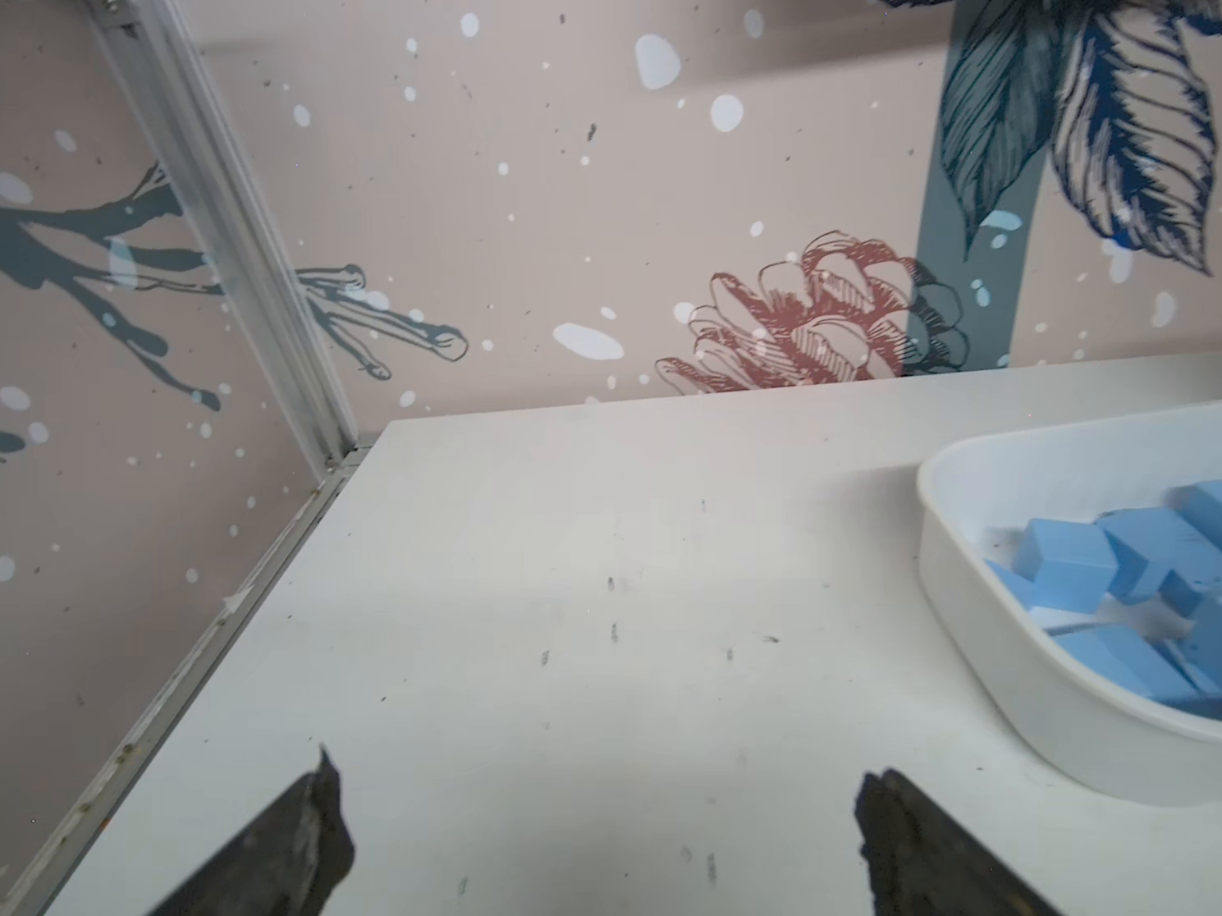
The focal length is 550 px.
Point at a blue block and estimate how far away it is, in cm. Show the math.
Location: (1066, 559)
Edge pixels: (1057, 607), (1073, 523)
Size in pixels = √((1073 − 1057)² + (607 − 523)²) = 86 px
Real size ≈ 4.0 cm
Distance from the camera = focal length × real size / size in pixels = 550 × 4.0 / 86 = 25.6 cm
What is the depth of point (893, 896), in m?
0.085
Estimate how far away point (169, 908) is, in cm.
6.5
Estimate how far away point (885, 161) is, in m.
0.422
